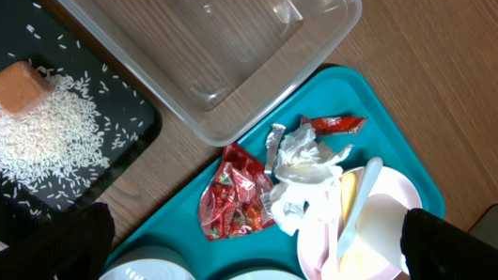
[request] For someone facing the lens head-on, which arm, right or left, could reach the pink plate at x=394, y=185 without crossing their body?
A. right
B. left
[reply] B.
[request] To get the teal tray at x=335, y=95 more centred, should the arm rotate the camera a bit left?
A. yes
B. no
[reply] B.
